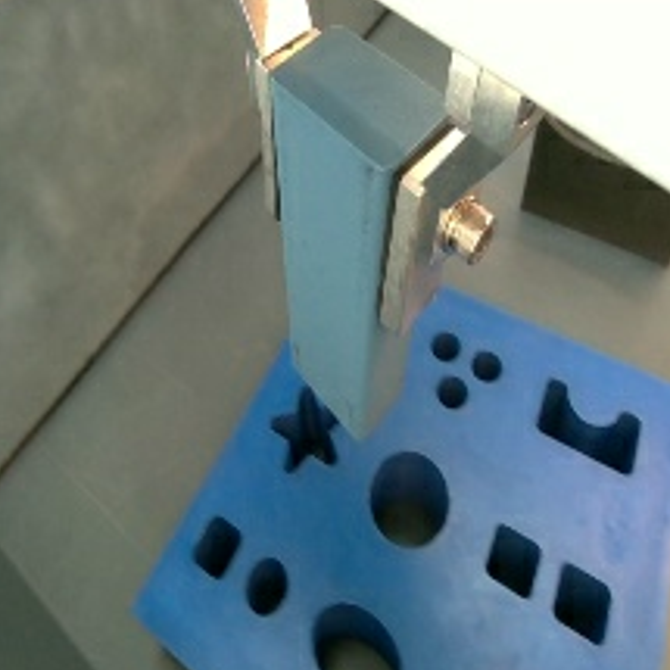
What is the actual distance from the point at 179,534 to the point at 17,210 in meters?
0.250

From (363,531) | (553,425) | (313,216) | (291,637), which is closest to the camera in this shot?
(313,216)

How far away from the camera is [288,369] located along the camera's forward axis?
314 mm

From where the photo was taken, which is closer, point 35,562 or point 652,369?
point 35,562

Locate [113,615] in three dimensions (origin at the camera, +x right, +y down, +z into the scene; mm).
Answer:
(-138, 131, 295)

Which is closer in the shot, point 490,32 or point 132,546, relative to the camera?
point 490,32

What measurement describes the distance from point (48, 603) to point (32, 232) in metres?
0.212

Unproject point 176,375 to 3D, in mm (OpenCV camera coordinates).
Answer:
(-127, 24, 384)

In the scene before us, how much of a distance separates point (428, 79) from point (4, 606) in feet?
1.756

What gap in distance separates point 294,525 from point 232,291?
0.205 meters

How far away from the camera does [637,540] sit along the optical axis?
0.246m

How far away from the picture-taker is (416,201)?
0.107 meters

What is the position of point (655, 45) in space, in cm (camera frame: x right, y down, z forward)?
(4.1, -2.8, 6.4)

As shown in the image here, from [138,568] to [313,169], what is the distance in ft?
0.862

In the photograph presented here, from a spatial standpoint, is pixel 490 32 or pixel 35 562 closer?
pixel 490 32

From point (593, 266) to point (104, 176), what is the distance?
1.358 ft

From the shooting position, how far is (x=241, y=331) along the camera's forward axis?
1.313 ft

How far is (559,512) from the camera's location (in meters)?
0.255

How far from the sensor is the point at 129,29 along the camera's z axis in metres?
0.437

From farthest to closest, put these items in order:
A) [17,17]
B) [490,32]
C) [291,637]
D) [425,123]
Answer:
[17,17] → [291,637] → [425,123] → [490,32]

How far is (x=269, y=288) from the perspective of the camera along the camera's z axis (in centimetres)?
42.2

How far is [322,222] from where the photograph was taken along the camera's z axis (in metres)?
0.134

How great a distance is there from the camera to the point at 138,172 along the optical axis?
1.411 ft
